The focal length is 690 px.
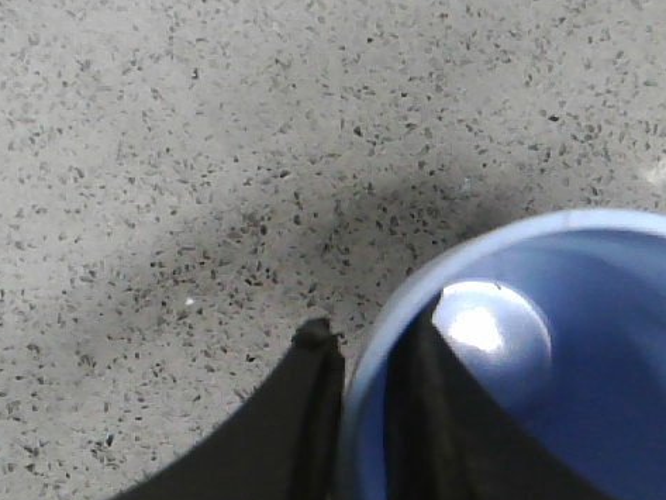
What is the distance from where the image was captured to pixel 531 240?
0.146 metres

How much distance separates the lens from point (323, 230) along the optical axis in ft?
0.691

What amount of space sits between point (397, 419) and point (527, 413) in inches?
3.64

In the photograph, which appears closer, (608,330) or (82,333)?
(608,330)

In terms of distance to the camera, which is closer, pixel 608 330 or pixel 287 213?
pixel 608 330

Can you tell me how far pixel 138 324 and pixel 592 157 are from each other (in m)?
0.147

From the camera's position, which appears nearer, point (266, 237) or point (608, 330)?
point (608, 330)

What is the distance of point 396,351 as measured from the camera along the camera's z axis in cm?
11.7

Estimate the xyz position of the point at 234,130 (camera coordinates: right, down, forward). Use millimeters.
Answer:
(-30, -37, 215)

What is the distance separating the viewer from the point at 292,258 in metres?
0.210

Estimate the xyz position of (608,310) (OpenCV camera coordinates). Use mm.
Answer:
(62, 14, 154)

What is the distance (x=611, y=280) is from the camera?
0.145m

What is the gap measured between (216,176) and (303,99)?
36 millimetres

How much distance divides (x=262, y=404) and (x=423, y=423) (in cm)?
2.1

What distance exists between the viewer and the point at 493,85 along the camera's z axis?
21.2 centimetres

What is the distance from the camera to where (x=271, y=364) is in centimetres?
20.8

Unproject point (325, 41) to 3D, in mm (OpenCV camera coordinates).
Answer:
(-2, -66, 216)

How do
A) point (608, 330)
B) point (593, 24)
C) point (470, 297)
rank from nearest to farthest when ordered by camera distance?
point (608, 330), point (470, 297), point (593, 24)

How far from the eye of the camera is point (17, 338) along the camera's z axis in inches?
8.33

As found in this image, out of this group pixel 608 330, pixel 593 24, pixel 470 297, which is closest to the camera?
pixel 608 330

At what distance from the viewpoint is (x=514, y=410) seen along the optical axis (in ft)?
0.622

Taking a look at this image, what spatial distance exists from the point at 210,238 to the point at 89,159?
4.4 cm
